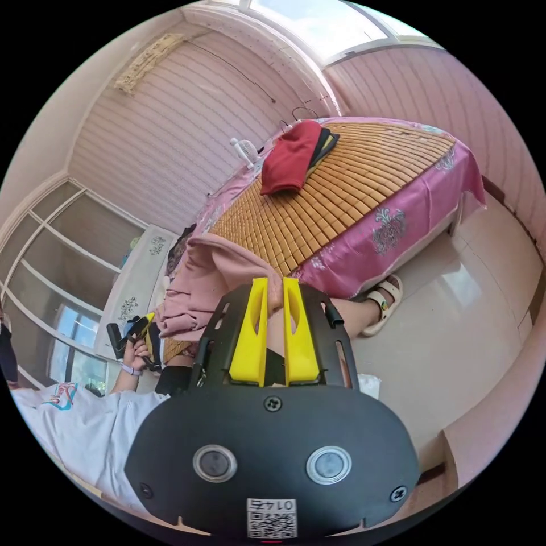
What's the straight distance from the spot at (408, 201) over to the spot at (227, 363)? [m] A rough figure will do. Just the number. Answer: 0.44
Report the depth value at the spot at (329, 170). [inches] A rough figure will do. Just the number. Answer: 17
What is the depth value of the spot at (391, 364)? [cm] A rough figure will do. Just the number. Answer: 48
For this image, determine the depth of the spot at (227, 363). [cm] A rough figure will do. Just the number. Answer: 6
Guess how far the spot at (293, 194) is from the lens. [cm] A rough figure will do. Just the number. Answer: 52
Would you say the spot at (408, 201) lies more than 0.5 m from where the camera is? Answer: Nope
